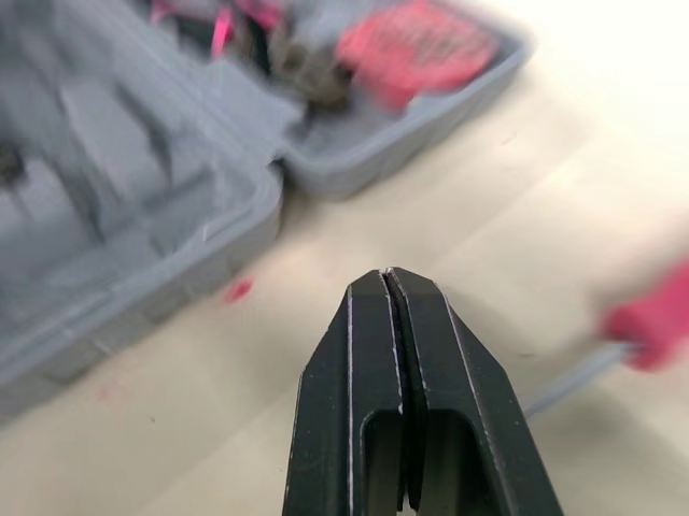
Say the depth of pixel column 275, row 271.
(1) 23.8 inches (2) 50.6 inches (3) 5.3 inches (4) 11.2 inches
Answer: 3
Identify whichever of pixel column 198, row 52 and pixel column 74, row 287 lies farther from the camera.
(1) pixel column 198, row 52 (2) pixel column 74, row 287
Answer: 1
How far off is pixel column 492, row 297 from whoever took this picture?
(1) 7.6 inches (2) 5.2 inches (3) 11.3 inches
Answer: 2
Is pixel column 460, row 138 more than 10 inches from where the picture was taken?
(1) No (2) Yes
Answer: 1
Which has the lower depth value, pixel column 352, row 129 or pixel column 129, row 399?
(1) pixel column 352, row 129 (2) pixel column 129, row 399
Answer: 2
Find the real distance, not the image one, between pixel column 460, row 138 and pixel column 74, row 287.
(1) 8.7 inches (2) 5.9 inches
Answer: 2
